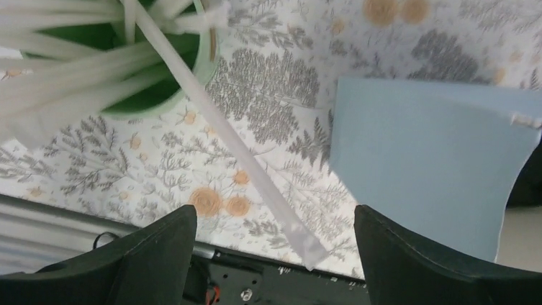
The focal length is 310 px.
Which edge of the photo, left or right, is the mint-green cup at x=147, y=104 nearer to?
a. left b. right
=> a. left
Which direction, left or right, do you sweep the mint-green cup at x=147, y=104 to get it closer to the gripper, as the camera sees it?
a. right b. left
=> a. right
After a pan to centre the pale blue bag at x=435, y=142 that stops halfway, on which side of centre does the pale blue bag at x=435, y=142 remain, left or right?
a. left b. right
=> b. right
